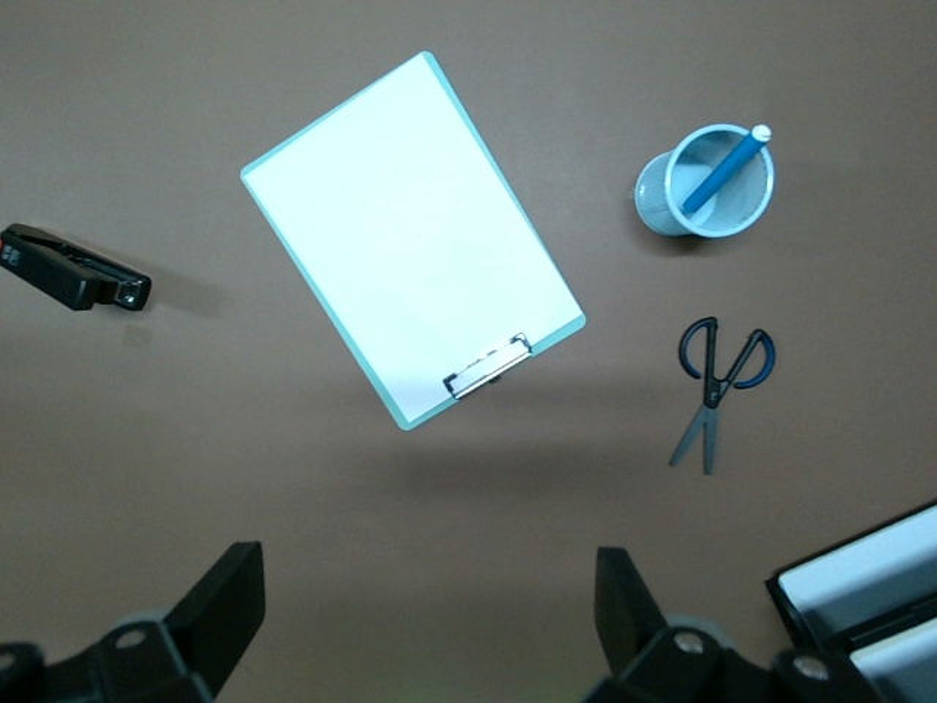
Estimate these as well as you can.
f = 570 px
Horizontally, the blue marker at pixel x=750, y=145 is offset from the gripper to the right.
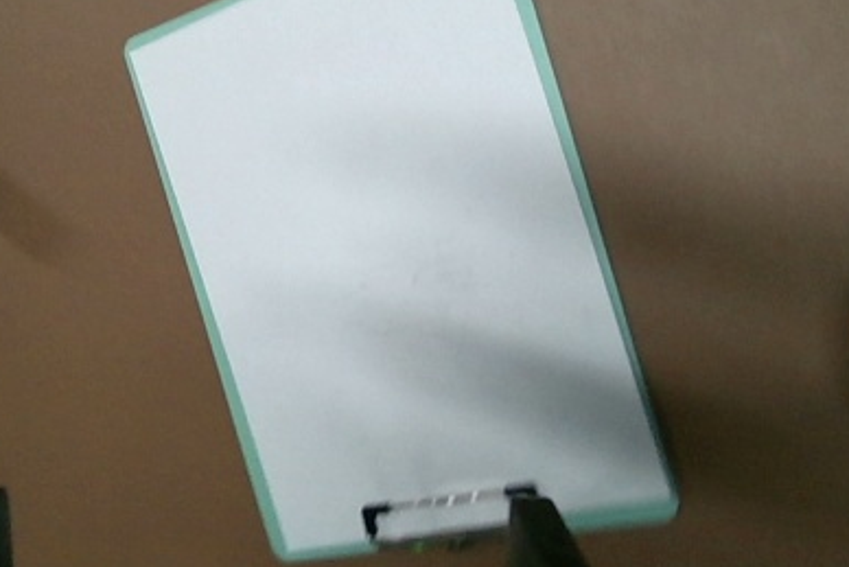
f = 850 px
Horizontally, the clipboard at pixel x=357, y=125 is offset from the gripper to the right.
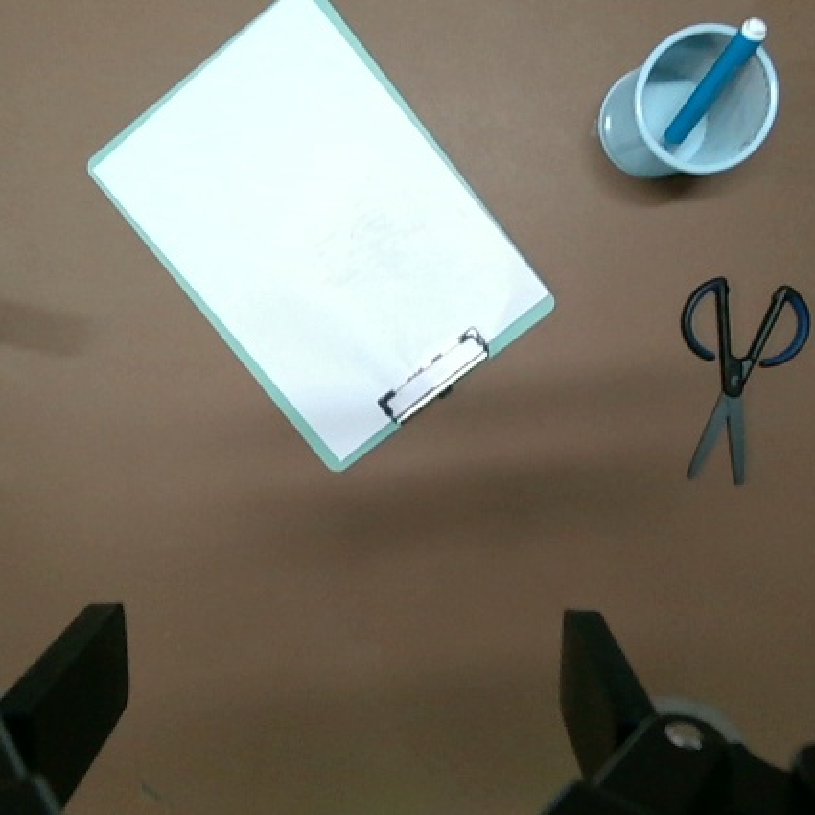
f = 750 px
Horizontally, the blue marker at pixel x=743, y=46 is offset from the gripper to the right.
